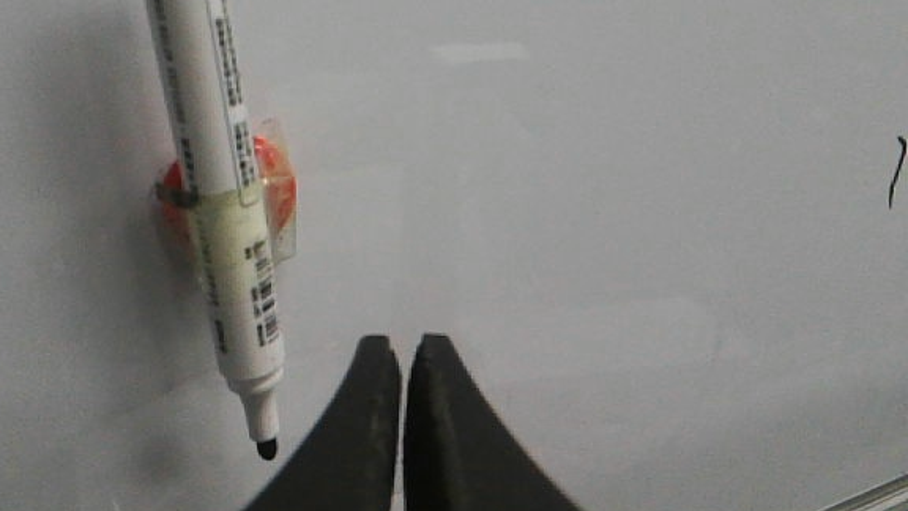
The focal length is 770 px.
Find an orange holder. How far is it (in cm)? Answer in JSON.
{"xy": [270, 179], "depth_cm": 16.8}
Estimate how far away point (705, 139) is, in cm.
24.9
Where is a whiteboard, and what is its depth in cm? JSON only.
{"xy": [609, 60], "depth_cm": 22.4}
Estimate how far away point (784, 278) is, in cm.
28.6
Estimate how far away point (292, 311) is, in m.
0.20
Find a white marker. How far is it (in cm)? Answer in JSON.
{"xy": [207, 139], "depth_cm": 14.9}
